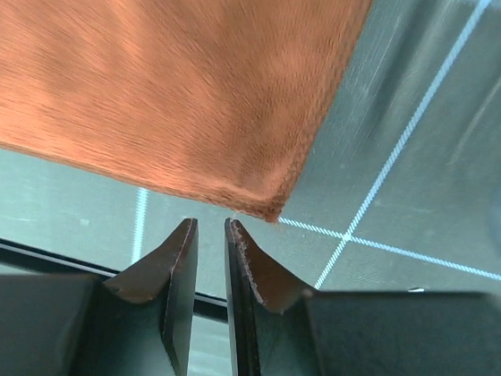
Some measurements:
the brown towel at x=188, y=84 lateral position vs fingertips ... 0.4 inches left
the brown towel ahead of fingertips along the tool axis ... 1.7 inches
